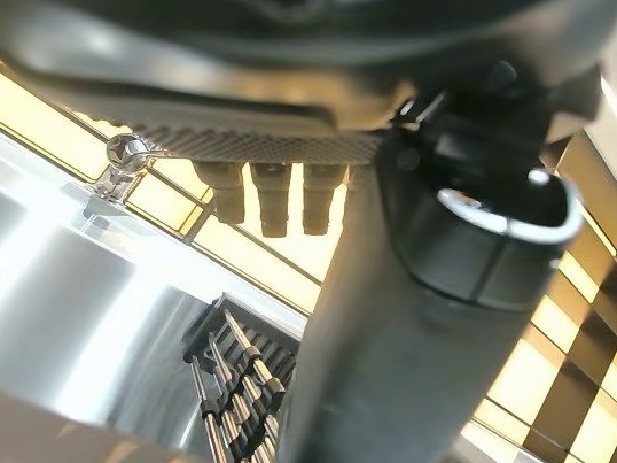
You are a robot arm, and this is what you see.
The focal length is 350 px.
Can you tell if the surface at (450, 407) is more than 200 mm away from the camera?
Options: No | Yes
No
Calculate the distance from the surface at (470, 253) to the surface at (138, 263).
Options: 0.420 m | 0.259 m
0.420 m
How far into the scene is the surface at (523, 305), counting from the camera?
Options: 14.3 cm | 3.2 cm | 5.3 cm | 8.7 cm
5.3 cm
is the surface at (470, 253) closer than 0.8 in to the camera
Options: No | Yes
No
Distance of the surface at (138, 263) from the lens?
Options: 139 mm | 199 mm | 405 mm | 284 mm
405 mm
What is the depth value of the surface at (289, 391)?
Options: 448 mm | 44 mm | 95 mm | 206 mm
95 mm
